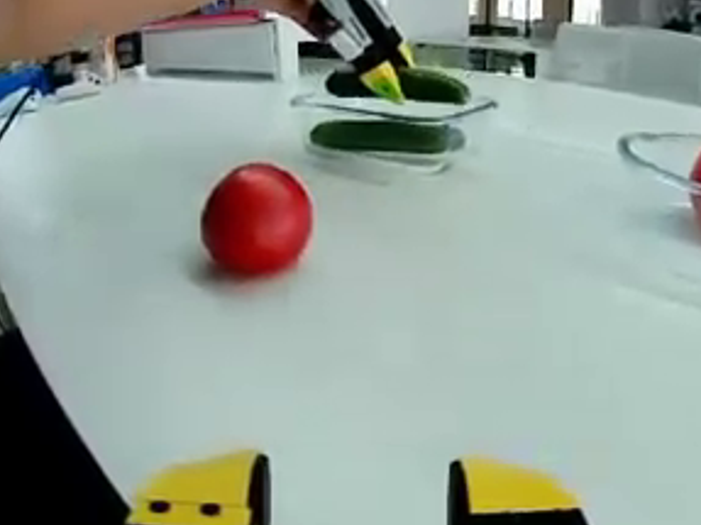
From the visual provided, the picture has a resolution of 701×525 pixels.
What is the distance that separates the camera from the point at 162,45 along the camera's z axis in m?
1.431

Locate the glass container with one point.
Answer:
(396, 120)

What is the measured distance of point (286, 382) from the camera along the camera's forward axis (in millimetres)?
229

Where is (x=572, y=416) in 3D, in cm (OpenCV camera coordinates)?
(9.4, 6.8, 19.9)

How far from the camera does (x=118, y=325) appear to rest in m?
0.263

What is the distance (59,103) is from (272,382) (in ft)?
3.594

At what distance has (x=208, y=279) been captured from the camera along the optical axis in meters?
0.312

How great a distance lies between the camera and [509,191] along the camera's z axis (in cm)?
44.4

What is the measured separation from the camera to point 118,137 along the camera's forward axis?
0.671m

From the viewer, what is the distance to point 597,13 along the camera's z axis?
4.726 metres

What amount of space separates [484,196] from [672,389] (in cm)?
26.2

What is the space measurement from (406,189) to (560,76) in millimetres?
1014

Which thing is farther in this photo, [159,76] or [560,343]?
[159,76]

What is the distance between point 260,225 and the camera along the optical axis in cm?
29.7

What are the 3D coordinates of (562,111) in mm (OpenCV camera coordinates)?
(362, -253, 795)

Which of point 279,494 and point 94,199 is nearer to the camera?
point 279,494

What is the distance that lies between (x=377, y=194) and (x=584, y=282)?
20.0cm

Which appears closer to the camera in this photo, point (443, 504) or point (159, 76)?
point (443, 504)
